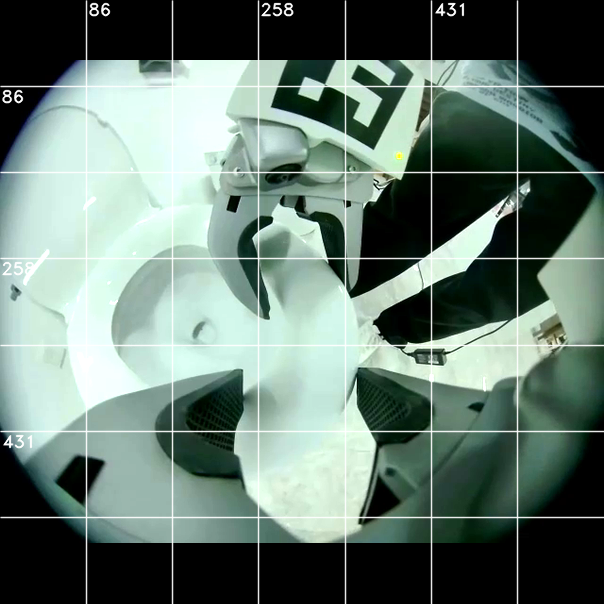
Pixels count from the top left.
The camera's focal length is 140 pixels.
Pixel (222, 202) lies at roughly 73 millimeters from the camera.
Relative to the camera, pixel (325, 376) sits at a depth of 89 millimeters.
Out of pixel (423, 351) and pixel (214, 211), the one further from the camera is pixel (423, 351).
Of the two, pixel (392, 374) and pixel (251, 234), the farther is pixel (251, 234).
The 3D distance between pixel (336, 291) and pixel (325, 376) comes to 67 millimeters.
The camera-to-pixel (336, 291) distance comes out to 117 millimeters.
